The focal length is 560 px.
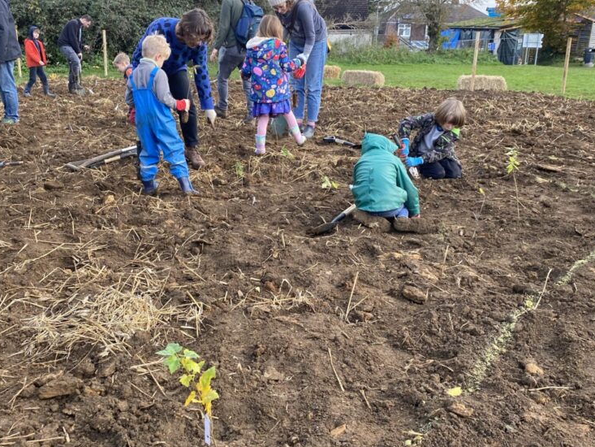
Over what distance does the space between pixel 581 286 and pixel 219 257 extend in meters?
2.25

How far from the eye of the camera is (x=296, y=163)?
5905 millimetres

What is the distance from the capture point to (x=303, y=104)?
7638mm

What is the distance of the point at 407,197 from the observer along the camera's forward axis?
172 inches

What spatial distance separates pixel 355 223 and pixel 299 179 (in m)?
1.35

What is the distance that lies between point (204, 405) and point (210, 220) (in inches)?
93.5

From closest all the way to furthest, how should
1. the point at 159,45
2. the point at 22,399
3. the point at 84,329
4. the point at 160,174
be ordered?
the point at 22,399
the point at 84,329
the point at 159,45
the point at 160,174

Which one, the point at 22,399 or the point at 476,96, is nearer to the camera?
the point at 22,399

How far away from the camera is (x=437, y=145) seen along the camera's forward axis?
5.45 m

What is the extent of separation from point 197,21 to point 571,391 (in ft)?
13.1

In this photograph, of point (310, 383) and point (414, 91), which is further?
point (414, 91)

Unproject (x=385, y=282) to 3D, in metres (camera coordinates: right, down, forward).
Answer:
(0.54, 0.36, 3.43)

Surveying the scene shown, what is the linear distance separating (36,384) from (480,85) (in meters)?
13.0

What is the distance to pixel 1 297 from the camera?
10.4 feet

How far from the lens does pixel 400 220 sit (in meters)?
4.22

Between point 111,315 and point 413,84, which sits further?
point 413,84

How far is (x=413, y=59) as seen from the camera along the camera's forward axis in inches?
1089

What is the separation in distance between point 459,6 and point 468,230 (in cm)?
3698

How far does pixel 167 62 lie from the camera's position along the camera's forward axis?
5.21 m

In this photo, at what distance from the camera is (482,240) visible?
162 inches

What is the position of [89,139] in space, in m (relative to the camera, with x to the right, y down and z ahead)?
(-2.59, -1.05, 6.89)

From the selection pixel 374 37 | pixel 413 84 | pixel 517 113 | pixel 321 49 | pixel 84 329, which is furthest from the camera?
pixel 374 37

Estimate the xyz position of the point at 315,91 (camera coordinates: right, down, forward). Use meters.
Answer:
(0.22, -1.68, 7.13)
